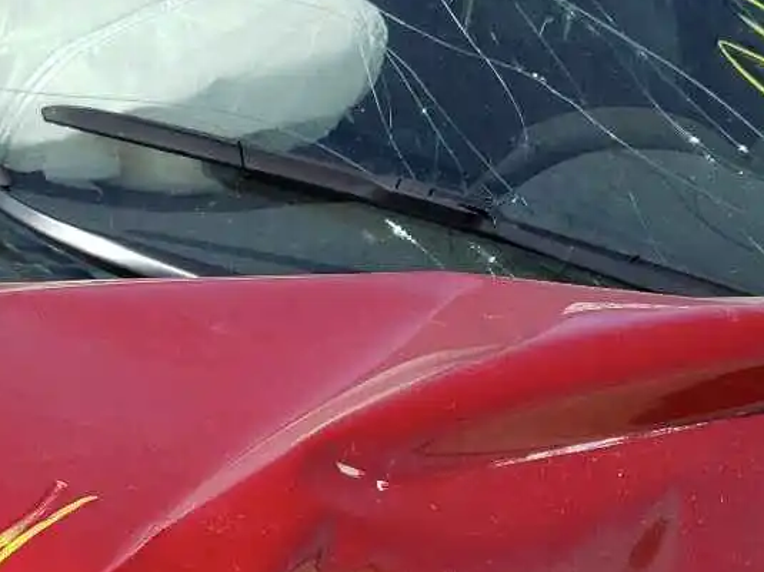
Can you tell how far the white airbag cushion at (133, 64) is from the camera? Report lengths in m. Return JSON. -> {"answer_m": 2.31}
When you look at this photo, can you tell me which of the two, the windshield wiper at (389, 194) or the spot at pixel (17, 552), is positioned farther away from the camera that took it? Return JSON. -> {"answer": "windshield wiper at (389, 194)"}
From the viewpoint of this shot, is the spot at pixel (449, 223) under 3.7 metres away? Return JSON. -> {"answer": true}
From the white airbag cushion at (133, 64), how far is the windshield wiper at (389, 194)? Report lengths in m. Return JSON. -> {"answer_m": 0.24}
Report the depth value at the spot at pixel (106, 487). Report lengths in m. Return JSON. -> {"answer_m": 1.73}
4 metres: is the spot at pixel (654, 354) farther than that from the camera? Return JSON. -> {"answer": false}
